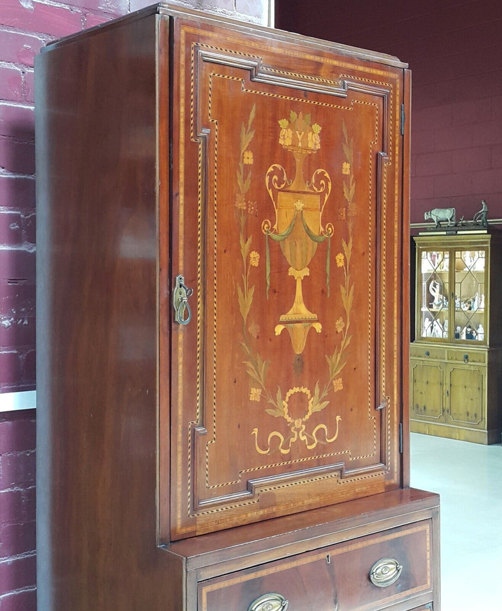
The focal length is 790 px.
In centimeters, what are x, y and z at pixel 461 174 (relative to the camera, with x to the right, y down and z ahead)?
(223, -138, 831)

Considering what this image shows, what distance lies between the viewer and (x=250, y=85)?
5.93 feet

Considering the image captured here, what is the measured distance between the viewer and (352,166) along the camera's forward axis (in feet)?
6.61

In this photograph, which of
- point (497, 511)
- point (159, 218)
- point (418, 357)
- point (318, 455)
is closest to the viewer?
point (159, 218)

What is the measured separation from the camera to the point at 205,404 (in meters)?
1.77

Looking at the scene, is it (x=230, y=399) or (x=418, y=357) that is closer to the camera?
(x=230, y=399)

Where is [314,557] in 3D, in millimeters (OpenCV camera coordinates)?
(148, 591, 1847)

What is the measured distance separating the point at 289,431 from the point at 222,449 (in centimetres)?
20

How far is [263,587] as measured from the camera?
1756 millimetres

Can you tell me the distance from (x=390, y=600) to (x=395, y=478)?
318 mm

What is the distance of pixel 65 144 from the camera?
1.92m

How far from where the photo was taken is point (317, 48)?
1918mm

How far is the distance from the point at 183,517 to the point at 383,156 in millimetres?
1052

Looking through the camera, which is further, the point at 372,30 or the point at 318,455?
the point at 372,30

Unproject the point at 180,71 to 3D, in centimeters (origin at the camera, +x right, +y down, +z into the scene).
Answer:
(-15, -50, 168)

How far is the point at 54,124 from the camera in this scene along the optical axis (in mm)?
1960

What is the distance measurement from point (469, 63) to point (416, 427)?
12.8 ft

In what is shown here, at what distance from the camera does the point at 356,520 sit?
1934 mm

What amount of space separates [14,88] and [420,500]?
152cm

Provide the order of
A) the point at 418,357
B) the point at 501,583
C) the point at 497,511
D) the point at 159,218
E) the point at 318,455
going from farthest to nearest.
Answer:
the point at 418,357 > the point at 497,511 > the point at 501,583 > the point at 318,455 > the point at 159,218

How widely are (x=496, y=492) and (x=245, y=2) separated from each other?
15.4 feet

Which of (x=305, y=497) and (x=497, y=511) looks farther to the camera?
(x=497, y=511)

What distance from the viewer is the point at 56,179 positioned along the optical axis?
196cm
